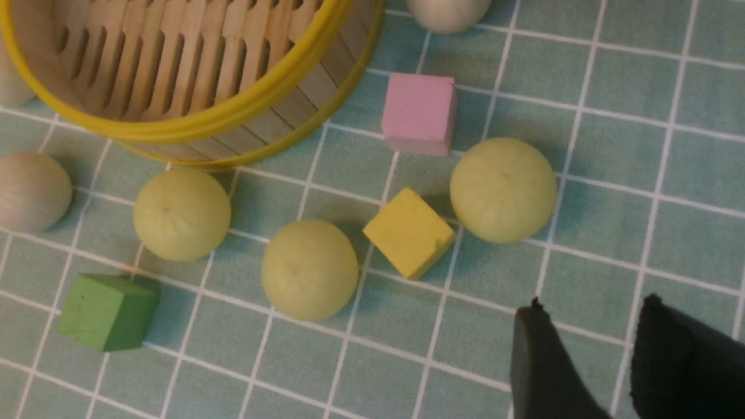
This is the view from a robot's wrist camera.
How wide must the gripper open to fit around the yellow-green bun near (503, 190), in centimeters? 5.4 cm
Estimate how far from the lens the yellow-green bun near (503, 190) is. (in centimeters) 26.2 cm
